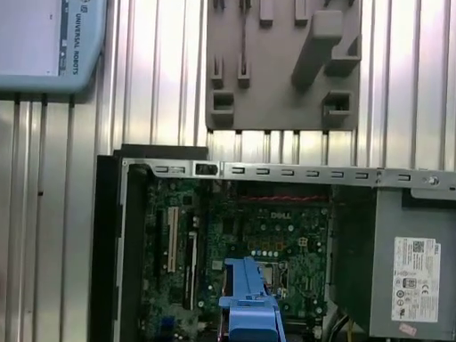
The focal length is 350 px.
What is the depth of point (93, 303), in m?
0.32
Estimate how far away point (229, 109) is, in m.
0.47
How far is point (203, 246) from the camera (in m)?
0.44
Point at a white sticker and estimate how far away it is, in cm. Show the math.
Pixel: (417, 255)
Edges: (414, 321), (418, 238)
Span in the image = √((418 - 414)² + (321 - 238)²) = 83 px
Actual span ≈ 7.8 cm
Depth = focal length × actual span / span in the image = 350 × 7.8 / 83 = 32.9 cm
